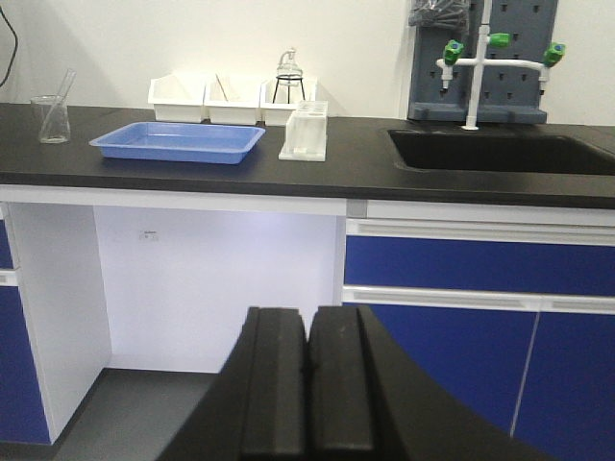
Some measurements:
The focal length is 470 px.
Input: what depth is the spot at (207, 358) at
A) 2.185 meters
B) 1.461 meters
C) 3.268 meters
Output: B
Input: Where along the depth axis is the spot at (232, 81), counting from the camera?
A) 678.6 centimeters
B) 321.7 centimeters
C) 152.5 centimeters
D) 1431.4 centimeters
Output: C
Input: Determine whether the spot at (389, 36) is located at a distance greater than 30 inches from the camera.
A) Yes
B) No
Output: A
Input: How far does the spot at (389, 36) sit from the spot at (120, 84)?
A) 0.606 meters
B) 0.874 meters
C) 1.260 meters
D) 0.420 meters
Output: B
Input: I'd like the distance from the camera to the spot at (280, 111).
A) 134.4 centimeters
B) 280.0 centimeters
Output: A
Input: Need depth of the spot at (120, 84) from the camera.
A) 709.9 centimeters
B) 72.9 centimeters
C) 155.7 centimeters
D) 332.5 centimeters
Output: C
